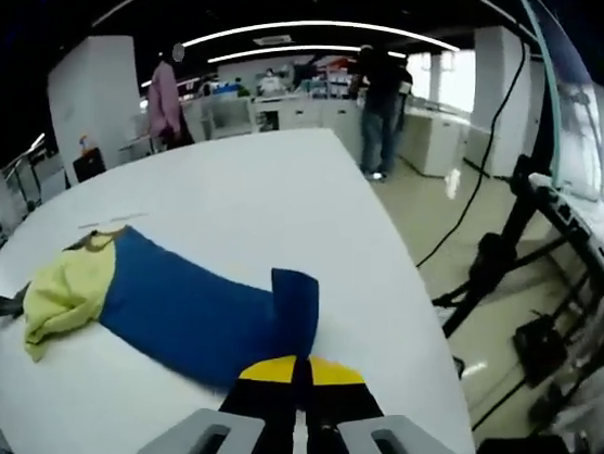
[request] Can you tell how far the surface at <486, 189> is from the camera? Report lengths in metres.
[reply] 2.259 metres.
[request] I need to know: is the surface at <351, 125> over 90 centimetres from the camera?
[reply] Yes.
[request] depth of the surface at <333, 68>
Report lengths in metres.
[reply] 4.774 metres.
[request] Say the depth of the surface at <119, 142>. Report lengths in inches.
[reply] 81.7 inches.
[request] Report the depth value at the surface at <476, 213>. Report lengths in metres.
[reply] 1.792 metres.
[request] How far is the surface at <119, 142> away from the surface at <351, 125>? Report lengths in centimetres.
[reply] 273.3 centimetres.
